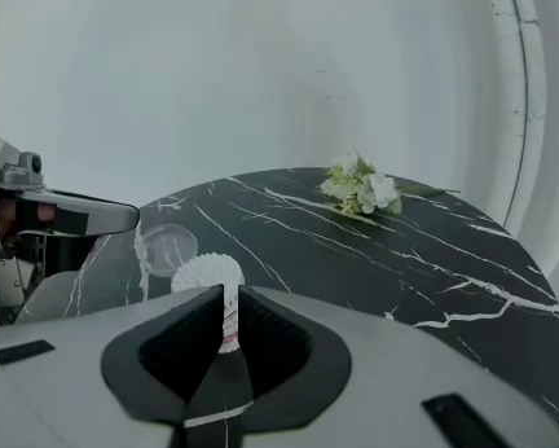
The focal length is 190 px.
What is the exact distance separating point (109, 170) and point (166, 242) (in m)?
0.541

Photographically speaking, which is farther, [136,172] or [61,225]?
[136,172]

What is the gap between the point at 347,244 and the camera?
27.5 cm

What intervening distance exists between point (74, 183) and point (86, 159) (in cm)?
14.1

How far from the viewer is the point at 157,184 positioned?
1.947 ft

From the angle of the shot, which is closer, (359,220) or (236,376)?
(236,376)

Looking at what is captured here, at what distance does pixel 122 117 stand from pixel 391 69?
89.5 centimetres

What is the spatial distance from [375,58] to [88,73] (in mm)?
975

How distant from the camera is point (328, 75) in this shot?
482 mm

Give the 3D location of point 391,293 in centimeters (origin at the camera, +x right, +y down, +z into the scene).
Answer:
(11.9, 7.4, 20.0)

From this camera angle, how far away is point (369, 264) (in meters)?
0.238

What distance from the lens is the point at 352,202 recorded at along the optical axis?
1.097 ft

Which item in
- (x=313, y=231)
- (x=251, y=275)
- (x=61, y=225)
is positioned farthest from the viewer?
(x=313, y=231)

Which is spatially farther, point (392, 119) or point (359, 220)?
point (392, 119)

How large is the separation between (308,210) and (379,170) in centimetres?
40.8

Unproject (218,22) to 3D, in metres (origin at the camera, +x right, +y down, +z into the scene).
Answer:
(-0.146, -0.583, 0.373)

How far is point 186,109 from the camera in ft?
1.618

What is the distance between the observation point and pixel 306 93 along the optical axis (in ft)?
1.664

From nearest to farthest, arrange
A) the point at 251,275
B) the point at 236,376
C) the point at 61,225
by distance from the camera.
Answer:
the point at 61,225
the point at 236,376
the point at 251,275

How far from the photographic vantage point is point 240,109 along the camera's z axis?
516 millimetres

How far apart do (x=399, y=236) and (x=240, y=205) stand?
0.978ft

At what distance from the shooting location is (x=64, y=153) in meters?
0.462

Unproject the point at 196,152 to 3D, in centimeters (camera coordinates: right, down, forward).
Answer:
(-26.5, -23.1, 56.3)
